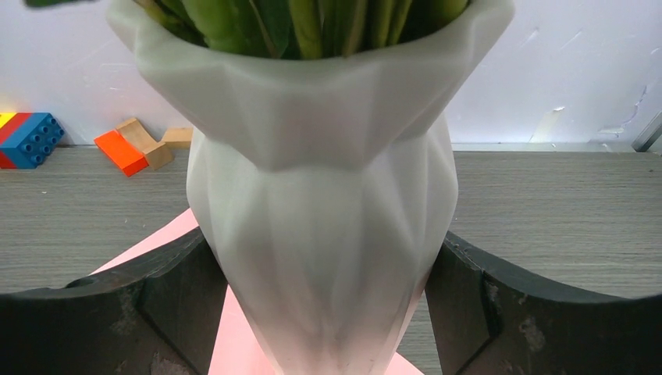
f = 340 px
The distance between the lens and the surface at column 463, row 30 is 6.3 cm.
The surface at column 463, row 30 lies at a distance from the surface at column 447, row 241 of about 7.3 cm.
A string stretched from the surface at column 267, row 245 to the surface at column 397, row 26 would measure 5.6 cm.
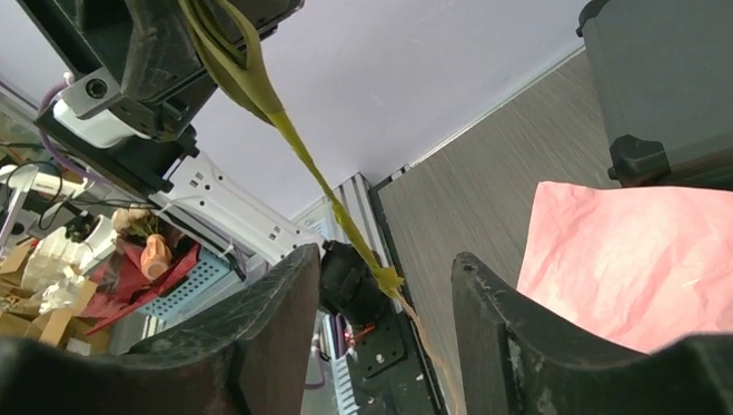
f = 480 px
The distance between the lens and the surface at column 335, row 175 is 93.3 cm.
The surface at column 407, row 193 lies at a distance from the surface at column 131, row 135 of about 44.9 cm.
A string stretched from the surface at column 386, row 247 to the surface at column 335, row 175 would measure 22.6 cm.
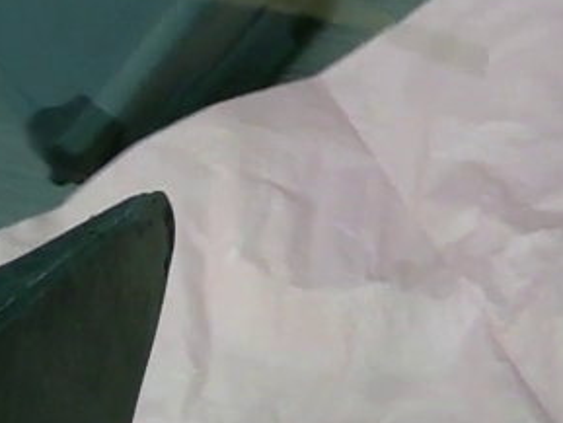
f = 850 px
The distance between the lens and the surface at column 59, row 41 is 57.3 cm.
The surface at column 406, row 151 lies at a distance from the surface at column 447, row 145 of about 2.7 cm.
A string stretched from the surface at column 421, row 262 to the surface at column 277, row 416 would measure 11.6 cm.
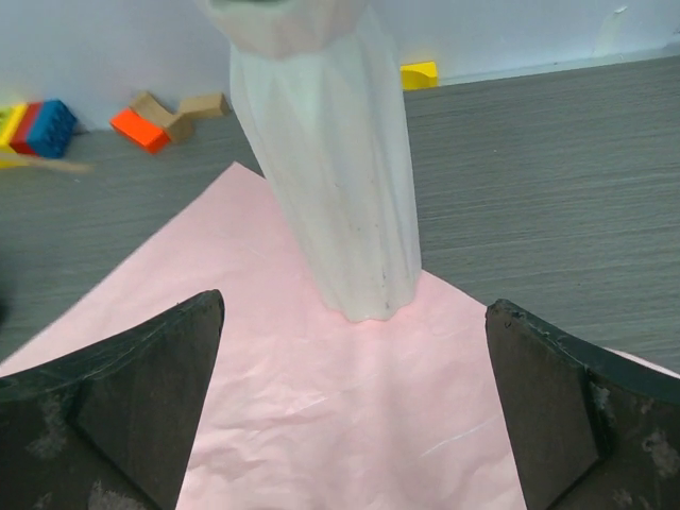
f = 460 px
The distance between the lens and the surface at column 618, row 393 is 7.3 cm.
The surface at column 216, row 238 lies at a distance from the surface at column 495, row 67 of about 34.2 cm.
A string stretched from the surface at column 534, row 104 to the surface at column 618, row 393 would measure 41.9 cm.
